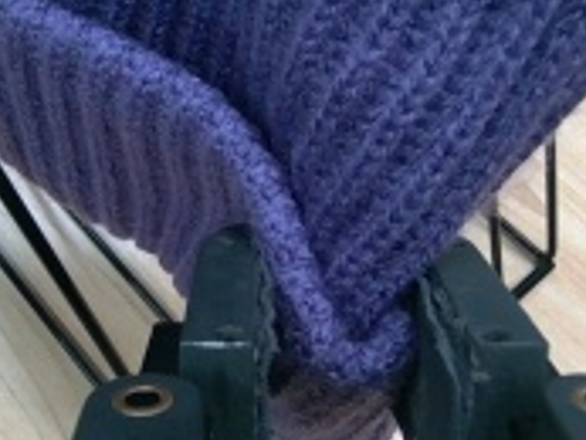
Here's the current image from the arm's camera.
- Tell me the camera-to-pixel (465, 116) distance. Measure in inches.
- 2.7 inches.
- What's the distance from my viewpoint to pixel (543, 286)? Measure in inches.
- 11.1 inches.
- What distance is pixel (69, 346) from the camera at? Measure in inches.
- 10.0 inches.
